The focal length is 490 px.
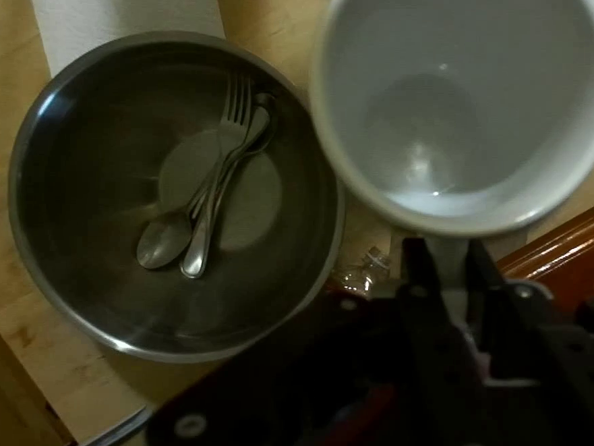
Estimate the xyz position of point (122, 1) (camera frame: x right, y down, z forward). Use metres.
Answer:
(-0.168, -0.215, 0.502)

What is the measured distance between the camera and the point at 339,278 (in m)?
0.51

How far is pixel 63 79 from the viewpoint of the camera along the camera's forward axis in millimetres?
384

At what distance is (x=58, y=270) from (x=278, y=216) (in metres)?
0.19

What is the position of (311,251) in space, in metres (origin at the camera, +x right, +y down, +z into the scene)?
(0.013, 0.024, 0.421)

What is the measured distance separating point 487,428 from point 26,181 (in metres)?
0.41

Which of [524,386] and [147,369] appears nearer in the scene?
[524,386]

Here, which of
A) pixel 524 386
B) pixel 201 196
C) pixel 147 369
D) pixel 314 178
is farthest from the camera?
pixel 147 369

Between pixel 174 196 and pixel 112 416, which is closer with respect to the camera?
pixel 174 196

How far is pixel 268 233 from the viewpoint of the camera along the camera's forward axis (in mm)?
500

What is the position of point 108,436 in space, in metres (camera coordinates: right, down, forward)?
(-0.202, 0.231, 0.562)

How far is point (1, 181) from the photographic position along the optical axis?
542 mm

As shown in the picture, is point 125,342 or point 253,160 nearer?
point 125,342

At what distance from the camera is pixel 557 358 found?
0.09 meters

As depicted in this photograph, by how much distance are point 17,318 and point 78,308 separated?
0.609ft

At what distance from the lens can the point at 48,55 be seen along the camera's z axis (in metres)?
0.52

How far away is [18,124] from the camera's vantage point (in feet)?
1.75

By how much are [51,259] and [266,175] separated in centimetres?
19.6

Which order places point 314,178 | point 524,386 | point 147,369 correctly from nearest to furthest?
point 524,386 → point 314,178 → point 147,369

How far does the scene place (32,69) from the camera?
0.52 meters

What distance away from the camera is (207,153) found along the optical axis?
491 millimetres

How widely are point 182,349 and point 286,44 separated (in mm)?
304

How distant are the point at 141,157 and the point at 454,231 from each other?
410 mm
